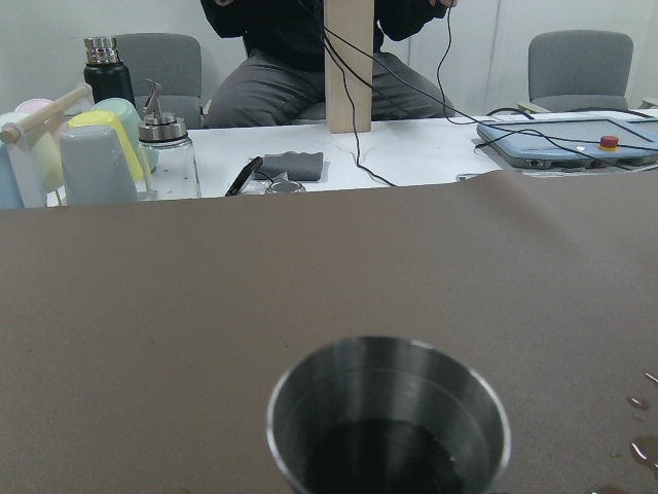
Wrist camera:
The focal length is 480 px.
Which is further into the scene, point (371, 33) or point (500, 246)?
Point (371, 33)
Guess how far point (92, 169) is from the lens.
About 50 cm
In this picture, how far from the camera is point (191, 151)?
About 54 cm
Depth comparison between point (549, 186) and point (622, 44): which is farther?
Point (622, 44)
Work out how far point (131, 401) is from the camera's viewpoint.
About 25 cm
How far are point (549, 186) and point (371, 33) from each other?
About 64 cm
